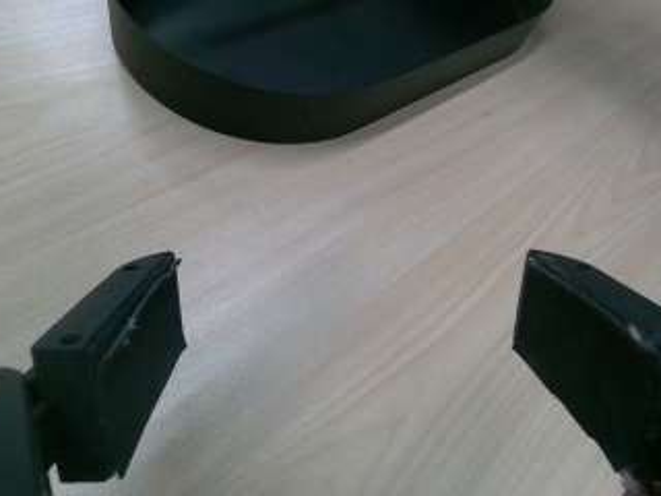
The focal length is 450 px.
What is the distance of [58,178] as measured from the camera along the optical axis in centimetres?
16.3

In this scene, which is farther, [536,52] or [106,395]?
[536,52]

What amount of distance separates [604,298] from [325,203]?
0.426ft

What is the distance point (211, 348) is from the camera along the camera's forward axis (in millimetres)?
149

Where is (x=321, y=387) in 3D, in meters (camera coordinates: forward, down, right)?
(0.153, 0.048, -0.003)

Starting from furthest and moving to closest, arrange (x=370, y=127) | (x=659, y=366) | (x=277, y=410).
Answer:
1. (x=370, y=127)
2. (x=277, y=410)
3. (x=659, y=366)

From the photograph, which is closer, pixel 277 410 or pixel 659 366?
pixel 659 366

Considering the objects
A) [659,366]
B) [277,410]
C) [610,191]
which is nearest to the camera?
[659,366]

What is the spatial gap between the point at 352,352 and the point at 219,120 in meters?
0.111

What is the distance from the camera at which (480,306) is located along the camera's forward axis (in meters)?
0.189

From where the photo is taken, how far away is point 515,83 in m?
0.282

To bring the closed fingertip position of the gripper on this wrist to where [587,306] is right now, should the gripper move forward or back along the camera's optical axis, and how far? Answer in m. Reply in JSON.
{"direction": "back", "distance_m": 0.038}

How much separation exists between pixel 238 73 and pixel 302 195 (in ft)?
0.247

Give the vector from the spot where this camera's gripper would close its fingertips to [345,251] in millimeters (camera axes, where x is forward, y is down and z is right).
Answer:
(70, -6, 3)

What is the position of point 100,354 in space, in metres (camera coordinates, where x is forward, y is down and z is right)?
(0.064, 0.016, -0.034)

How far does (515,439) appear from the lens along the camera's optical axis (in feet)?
0.537

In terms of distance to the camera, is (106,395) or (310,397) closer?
(106,395)

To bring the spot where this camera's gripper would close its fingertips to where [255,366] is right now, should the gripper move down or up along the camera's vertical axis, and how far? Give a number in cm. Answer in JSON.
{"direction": "down", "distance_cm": 3.2}

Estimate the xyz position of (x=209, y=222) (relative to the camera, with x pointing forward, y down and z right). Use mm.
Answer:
(172, -10, -47)

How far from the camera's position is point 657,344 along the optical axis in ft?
0.211

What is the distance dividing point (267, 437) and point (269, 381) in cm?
1.7

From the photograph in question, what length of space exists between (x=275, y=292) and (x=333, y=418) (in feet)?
0.159

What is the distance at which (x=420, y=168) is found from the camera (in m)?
0.220

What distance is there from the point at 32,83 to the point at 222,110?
8.1cm

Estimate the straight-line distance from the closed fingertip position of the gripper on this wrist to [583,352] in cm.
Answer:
5.4

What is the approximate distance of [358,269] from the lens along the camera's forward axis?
0.181 metres

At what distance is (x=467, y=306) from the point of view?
0.187m
